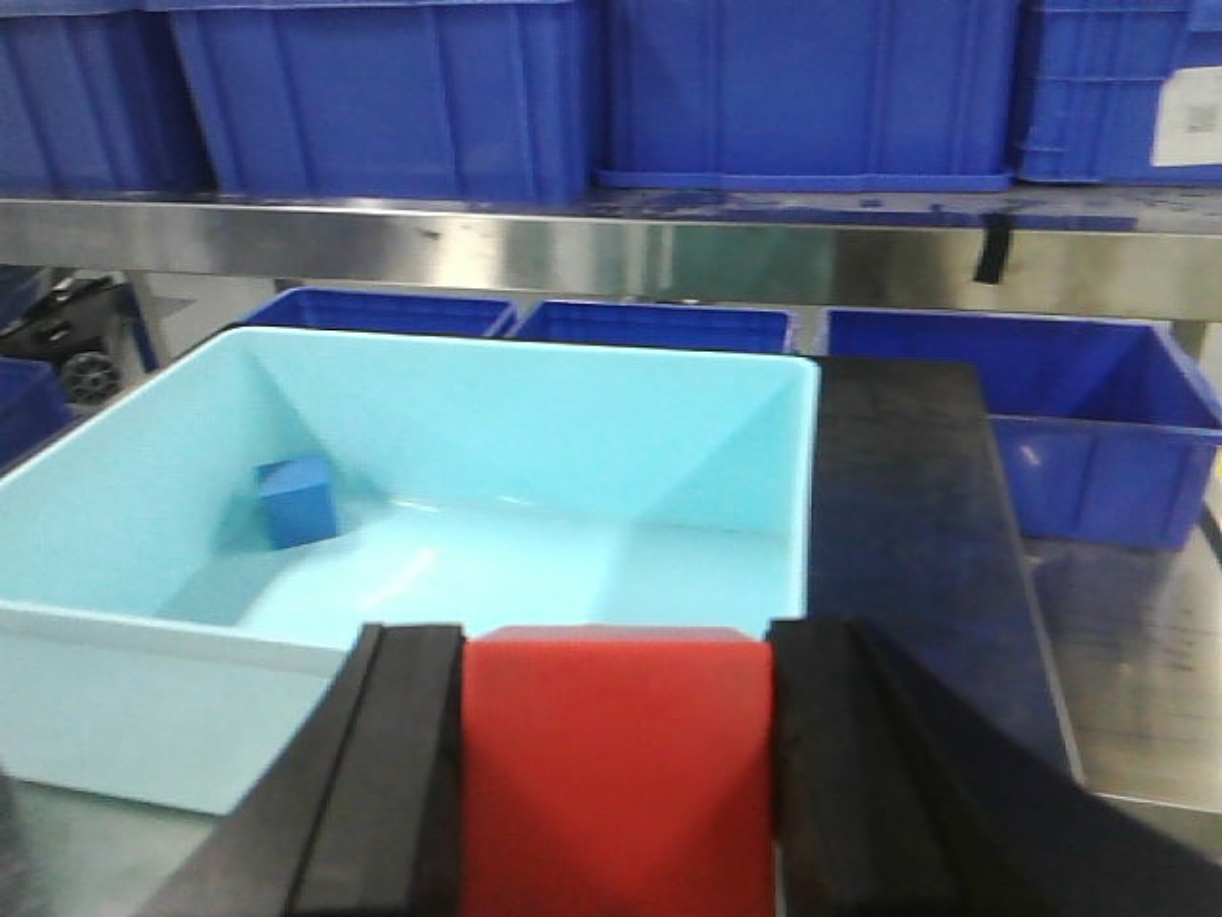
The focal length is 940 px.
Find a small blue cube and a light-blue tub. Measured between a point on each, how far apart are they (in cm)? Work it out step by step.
Small blue cube: pixel (300, 505), depth ≈ 49.5 cm
Light-blue tub: pixel (575, 411), depth ≈ 49.3 cm
Offset across the image ≈ 15.2 cm
Depth offset = 49.5 − 49.3 = 0.2 cm
Straight-line distance = √(offset across the image² + depth offset²) = √(15.2² + 0.2²) = 15.2 cm
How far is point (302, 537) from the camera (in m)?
0.503
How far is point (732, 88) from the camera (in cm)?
79.4
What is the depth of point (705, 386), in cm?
47.2
